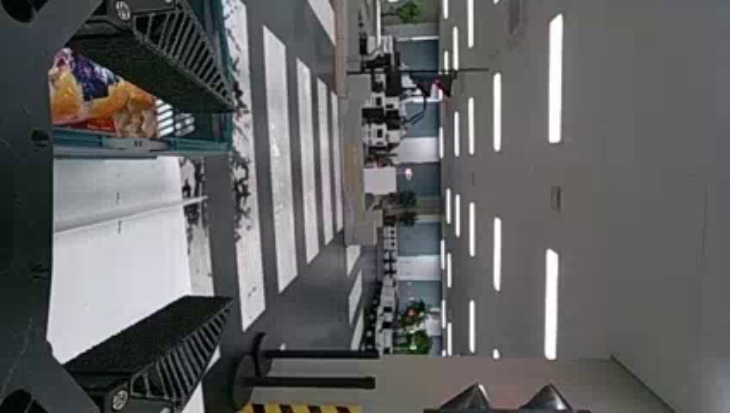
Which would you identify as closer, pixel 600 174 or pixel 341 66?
pixel 600 174

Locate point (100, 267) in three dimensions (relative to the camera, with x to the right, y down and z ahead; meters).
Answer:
(-0.315, 0.075, 0.441)

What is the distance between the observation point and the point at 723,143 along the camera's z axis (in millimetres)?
1863

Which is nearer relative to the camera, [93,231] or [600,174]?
[93,231]

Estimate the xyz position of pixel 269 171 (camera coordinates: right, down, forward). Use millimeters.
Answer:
(-788, -277, 3076)

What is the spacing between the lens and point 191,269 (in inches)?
75.97

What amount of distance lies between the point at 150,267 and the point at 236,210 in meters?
1.995

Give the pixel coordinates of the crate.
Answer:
(107, 145)

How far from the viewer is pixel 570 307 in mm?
3605

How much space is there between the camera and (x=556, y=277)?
154.67 inches

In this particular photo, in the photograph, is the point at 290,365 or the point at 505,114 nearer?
the point at 290,365

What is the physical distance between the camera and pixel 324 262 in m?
5.037

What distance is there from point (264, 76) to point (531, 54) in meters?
3.368

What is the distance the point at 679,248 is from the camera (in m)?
2.172

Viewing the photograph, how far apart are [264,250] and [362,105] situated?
5.966 metres

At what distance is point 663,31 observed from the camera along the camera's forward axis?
2.282 meters

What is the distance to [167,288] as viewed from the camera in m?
0.563

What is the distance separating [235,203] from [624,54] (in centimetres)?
294.1
